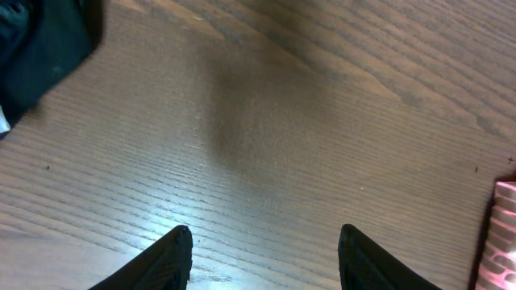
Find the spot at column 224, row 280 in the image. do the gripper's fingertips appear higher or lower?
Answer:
higher
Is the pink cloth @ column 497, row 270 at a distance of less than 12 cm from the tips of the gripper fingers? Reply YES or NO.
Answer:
NO
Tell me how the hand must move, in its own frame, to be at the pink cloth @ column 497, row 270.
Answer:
right: 21.7 cm, down: 13.5 cm and forward: 9.3 cm
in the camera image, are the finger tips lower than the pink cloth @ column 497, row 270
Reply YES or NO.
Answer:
NO
